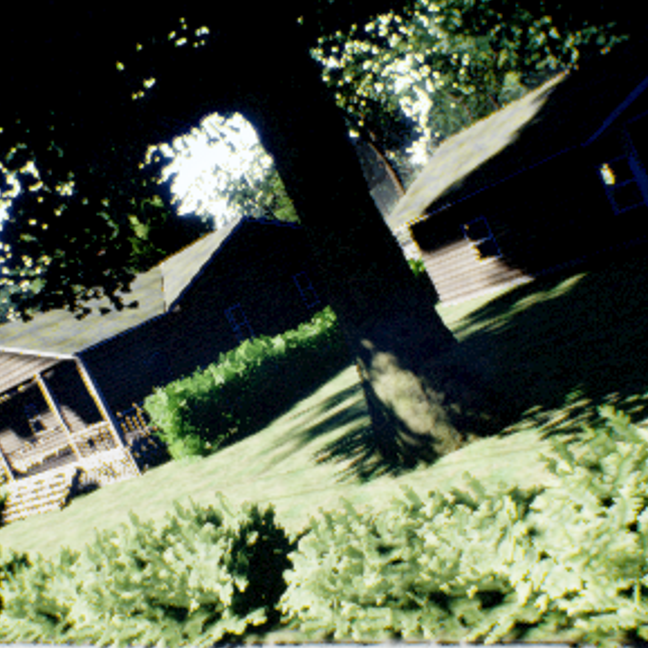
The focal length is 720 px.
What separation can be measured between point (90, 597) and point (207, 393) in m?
11.2

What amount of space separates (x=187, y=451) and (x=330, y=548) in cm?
1357

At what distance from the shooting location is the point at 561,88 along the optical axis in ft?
86.8

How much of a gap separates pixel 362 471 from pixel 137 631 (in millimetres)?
5196

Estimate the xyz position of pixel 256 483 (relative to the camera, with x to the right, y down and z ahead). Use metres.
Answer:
(-1.57, 3.55, 15.62)

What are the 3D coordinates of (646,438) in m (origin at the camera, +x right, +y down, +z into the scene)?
(2.64, 0.98, 6.32)

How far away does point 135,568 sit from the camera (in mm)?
9850

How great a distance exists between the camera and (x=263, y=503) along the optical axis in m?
14.0

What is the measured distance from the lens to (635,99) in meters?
16.7

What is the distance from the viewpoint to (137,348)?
92.3ft

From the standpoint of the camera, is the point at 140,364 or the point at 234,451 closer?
the point at 234,451

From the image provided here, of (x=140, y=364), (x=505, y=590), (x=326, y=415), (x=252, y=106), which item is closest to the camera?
(x=505, y=590)

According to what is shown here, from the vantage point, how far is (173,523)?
10.5 m

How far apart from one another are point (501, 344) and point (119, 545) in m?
10.9

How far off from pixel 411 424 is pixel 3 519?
64.9ft

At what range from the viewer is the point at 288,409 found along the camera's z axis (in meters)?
22.5

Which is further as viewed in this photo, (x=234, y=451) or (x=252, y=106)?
(x=234, y=451)

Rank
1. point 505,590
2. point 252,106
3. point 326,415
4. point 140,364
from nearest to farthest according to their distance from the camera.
point 505,590
point 252,106
point 326,415
point 140,364

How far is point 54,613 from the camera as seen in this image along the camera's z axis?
1120 cm

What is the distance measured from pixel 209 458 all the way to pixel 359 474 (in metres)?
8.45

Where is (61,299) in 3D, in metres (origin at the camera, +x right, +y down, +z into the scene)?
(-5.21, -0.46, 13.61)

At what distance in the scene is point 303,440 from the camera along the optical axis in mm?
17527
